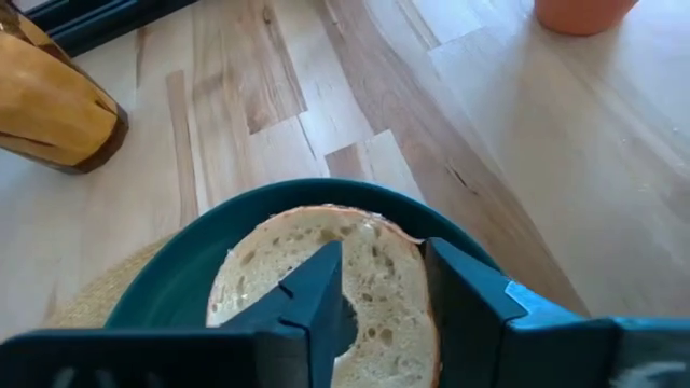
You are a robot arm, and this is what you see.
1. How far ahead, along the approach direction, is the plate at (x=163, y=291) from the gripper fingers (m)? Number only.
0.049
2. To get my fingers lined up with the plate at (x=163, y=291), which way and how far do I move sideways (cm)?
left by 10.5
